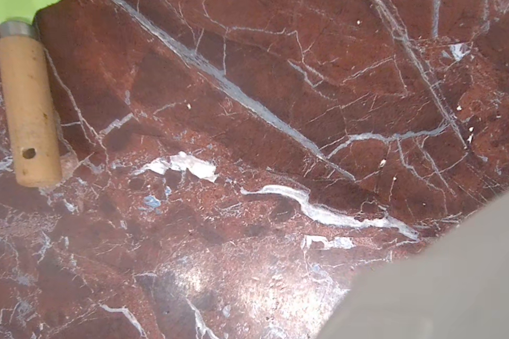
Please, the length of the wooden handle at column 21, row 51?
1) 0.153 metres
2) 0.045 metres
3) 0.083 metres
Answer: 3
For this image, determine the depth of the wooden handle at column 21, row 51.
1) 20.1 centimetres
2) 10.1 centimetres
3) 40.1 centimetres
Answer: 1
